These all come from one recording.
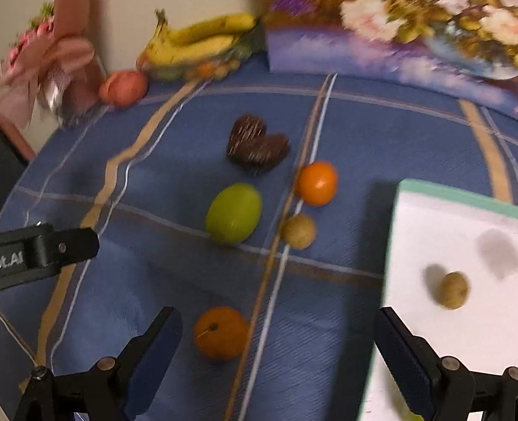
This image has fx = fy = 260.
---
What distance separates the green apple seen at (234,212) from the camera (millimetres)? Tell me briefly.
189 millimeters, roughly.
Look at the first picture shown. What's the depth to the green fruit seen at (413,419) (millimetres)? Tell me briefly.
Somewhere near 104 millimeters.
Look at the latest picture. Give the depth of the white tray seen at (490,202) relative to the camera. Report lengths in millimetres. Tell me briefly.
It's 153 millimeters away.
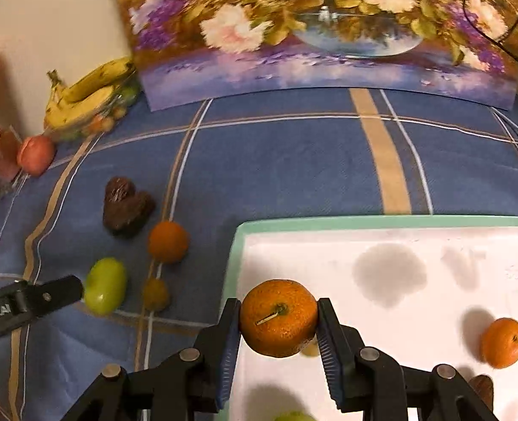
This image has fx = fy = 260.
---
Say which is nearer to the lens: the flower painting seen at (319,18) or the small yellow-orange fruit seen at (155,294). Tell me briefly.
The small yellow-orange fruit.
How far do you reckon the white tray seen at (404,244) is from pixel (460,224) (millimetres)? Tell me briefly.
Roughly 52 millimeters in a straight line.
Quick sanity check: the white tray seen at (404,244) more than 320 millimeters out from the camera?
no
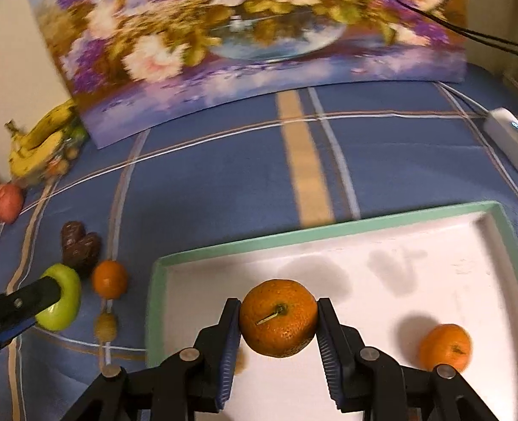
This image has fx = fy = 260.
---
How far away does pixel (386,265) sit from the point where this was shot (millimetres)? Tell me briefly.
Depth: 177 millimeters.
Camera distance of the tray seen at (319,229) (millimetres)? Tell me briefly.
Depth: 175 millimeters.
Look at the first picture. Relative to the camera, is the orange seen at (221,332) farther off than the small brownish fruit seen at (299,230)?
no
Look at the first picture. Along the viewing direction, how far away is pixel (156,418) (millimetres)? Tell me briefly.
About 135 millimeters from the camera.
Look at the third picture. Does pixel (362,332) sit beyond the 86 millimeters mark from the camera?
yes
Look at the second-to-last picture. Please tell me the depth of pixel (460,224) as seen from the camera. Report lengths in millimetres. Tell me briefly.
Pixel (460,224) sits about 161 millimeters away.
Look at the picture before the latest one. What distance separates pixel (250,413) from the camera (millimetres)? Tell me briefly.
Maybe 135 millimeters.
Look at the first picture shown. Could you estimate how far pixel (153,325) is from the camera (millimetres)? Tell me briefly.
It's roughly 86 millimeters from the lens.
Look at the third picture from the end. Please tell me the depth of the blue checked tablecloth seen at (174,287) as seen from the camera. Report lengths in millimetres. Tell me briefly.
Depth: 196 millimeters.
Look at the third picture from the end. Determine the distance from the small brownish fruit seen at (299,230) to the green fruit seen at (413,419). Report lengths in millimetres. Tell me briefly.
~158 millimeters
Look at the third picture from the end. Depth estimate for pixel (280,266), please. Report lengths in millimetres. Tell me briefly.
190 millimeters from the camera.
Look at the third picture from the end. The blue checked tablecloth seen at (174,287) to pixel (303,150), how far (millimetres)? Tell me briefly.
Roughly 174 millimeters in a straight line.
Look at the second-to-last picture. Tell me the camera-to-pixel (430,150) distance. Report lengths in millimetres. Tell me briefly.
Maybe 225 millimeters.
